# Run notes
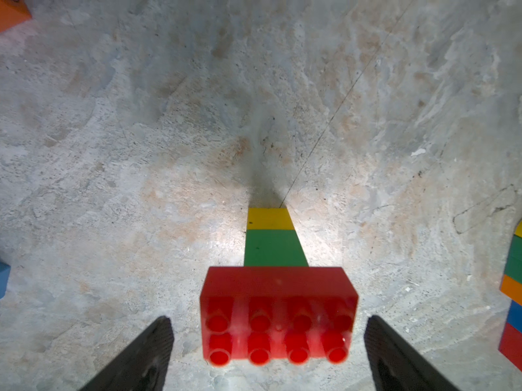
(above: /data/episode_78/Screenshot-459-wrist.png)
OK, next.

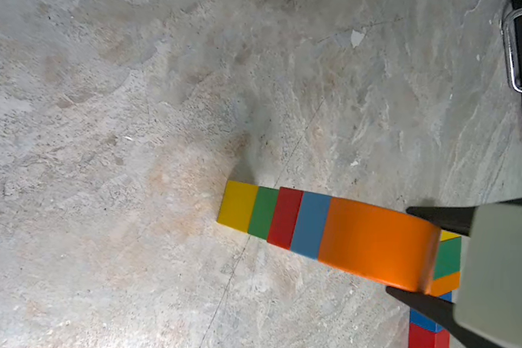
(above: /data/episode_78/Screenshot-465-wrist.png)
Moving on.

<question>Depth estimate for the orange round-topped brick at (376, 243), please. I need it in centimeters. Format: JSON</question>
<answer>{"result_cm": 18.7}</answer>
